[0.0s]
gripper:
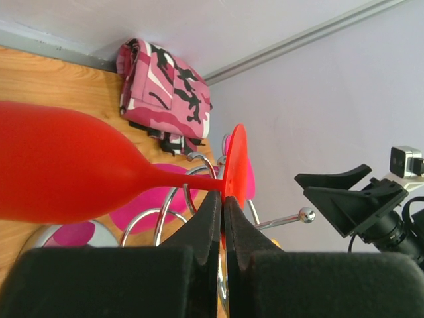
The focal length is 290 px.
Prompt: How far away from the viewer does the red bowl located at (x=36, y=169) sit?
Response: Approx. 15.7 cm.

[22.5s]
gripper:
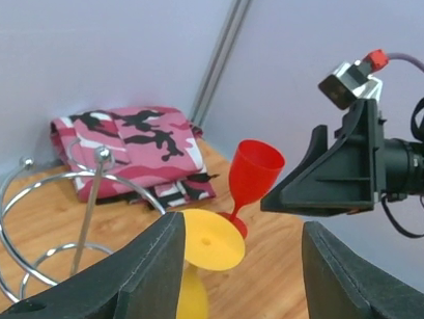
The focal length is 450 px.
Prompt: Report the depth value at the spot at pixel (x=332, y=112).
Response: Approx. 88.7 cm.

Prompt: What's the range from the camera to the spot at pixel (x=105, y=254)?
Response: Approx. 67.1 cm.

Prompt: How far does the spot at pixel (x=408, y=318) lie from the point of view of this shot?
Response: Approx. 6.5 cm.

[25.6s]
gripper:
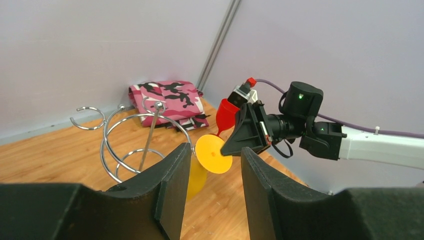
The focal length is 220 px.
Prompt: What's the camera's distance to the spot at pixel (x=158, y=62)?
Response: Approx. 76.0 cm.

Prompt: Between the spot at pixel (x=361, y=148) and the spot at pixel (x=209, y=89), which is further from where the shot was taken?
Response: The spot at pixel (x=209, y=89).

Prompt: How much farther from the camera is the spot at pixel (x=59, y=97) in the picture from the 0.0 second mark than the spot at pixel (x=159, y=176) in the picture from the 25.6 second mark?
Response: 34.2 cm.

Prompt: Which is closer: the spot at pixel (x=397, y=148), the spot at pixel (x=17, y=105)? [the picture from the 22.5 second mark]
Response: The spot at pixel (x=397, y=148).

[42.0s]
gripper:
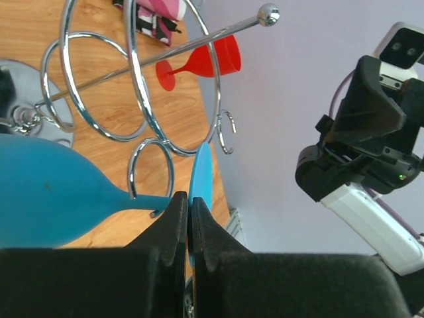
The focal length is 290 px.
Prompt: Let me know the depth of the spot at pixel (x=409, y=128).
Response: Approx. 34.7 cm.

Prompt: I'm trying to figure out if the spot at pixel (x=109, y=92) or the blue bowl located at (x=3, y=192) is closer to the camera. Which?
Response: The blue bowl located at (x=3, y=192).

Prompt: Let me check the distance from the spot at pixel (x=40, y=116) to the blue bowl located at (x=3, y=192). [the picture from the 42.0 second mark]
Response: Approx. 20.7 cm.

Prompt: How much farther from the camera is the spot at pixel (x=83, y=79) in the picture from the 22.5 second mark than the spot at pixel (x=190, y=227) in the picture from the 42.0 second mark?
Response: 66.3 cm.

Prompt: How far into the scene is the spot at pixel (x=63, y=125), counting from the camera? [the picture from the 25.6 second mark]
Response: Approx. 60.2 cm.

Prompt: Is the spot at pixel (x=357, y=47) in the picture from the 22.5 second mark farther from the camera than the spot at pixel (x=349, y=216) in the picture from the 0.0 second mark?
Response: Yes.

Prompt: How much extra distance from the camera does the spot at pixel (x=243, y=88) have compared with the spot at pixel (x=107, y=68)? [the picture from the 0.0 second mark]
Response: Approx. 30.6 cm.

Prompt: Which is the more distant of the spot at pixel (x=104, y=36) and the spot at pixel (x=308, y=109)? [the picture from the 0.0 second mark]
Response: The spot at pixel (x=308, y=109).

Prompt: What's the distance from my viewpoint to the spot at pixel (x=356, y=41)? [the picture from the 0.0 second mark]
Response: Approx. 73.8 cm.

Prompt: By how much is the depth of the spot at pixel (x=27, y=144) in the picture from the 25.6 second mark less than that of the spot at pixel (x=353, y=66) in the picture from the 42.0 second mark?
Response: 20.9 cm.

